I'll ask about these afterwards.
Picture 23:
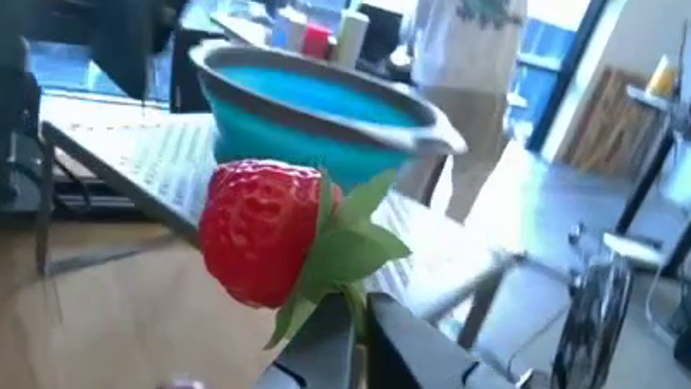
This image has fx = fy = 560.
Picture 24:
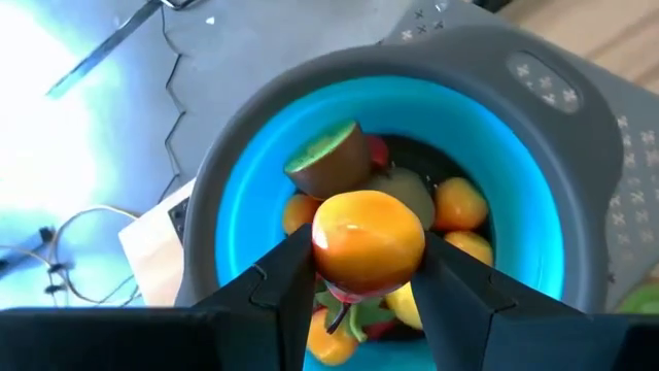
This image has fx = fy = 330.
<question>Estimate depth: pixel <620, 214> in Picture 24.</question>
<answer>0.19 metres</answer>
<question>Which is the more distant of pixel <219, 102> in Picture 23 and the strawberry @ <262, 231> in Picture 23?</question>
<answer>pixel <219, 102> in Picture 23</answer>
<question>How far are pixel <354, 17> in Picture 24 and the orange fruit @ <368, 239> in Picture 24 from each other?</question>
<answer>1.38 metres</answer>
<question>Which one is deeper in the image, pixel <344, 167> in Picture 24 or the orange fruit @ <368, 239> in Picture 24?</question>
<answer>pixel <344, 167> in Picture 24</answer>
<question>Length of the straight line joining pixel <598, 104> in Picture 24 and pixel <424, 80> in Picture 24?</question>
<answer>0.07 metres</answer>
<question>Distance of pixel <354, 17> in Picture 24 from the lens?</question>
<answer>1.28 metres</answer>
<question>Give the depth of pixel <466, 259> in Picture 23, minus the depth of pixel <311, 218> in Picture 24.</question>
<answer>0.20 metres</answer>
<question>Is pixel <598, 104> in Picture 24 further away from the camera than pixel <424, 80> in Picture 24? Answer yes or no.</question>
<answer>no</answer>
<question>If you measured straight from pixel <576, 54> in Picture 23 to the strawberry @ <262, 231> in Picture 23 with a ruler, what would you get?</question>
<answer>5.35 metres</answer>
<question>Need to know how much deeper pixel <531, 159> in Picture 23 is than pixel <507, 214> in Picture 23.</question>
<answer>1.60 metres</answer>
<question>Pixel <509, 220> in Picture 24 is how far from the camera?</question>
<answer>0.18 metres</answer>
